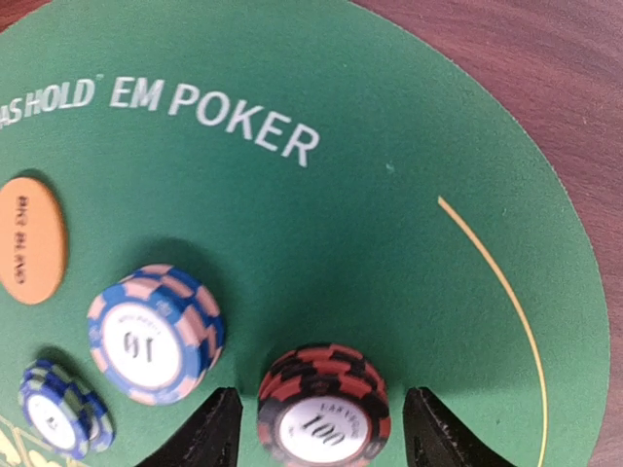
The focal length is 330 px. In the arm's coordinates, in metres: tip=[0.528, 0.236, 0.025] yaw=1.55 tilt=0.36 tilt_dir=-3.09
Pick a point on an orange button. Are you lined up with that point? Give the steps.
Orange button: at (33, 233)
Going straight down, the gripper lands at: (321, 407)
Gap right in the picture: about -0.105 m
Gap up in the picture: about 0.056 m
Picture right, in the arm's axes = (cos(yaw), sin(yaw)) = (cos(1.55), sin(1.55)) = (0.021, 1.000)
Picture up, in the arm's axes = (-sin(yaw), cos(yaw)) = (-1.000, 0.021)
Move = gap right * picture right + gap up * picture up = -0.105 * (0.021, 1.000) + 0.056 * (-1.000, 0.021) = (-0.058, -0.104) m
Target = tip + move = (0.528, 0.236) + (-0.058, -0.104) = (0.470, 0.132) m
Length of the move = sqrt((-0.058)^2 + (-0.104)^2) = 0.119 m
Lined up (within 0.02 m)? 0.119 >= 0.02, so no
